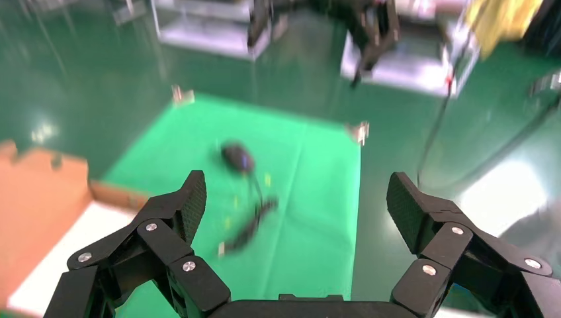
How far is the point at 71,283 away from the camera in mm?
81
